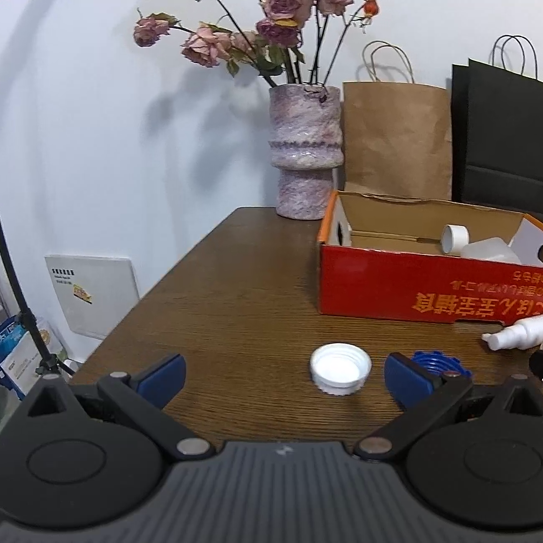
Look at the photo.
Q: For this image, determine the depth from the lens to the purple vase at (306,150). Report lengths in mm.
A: 484 millimeters, roughly.
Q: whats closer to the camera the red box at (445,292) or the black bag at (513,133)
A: The nearer one is the red box.
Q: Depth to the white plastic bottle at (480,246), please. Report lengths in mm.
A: 326 millimeters.
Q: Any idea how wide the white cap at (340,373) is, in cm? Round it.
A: Something like 4 centimeters.
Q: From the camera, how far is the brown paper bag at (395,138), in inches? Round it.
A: Maybe 20 inches.
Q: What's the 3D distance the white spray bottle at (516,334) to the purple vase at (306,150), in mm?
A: They're about 410 millimeters apart.
